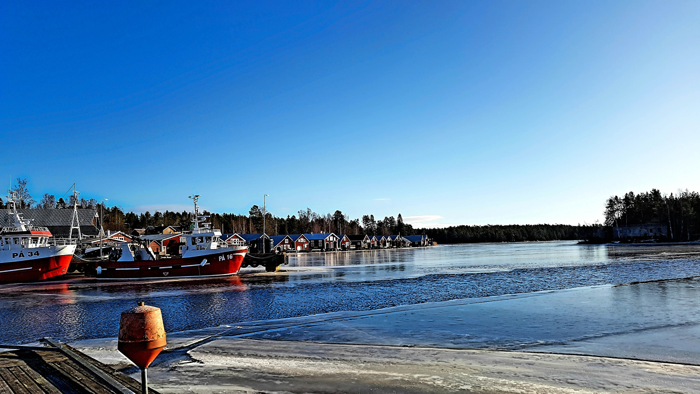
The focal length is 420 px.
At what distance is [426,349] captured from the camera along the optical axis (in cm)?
948

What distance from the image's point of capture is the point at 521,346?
380 inches

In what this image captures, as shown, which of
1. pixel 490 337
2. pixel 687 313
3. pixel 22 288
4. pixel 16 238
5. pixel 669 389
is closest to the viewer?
pixel 669 389

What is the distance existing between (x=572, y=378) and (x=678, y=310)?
1011cm

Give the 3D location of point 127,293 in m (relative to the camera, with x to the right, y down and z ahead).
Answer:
(-13.82, 5.97, 25.95)

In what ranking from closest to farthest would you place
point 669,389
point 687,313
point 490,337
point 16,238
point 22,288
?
1. point 669,389
2. point 490,337
3. point 687,313
4. point 22,288
5. point 16,238

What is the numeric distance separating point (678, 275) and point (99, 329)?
31.5 metres

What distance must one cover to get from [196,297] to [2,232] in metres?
26.6

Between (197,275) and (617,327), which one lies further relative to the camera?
(197,275)

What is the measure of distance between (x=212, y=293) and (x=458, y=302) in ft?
46.8

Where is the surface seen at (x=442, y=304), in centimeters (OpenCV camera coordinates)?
(378, 439, 1705)

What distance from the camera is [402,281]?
2836 centimetres

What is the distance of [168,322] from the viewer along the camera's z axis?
48.6 feet

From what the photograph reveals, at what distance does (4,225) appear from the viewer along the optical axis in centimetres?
5753

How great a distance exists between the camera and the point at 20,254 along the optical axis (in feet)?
114

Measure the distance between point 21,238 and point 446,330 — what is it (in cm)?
3837

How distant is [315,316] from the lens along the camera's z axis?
15.1 m

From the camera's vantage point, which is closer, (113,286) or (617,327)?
(617,327)

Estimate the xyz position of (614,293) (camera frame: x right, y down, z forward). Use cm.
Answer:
(1182, 433, 1872)

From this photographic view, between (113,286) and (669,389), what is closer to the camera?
(669,389)

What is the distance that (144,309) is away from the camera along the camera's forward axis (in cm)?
461

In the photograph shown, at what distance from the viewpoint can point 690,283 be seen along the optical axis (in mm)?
21875

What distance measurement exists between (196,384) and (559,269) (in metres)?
35.3
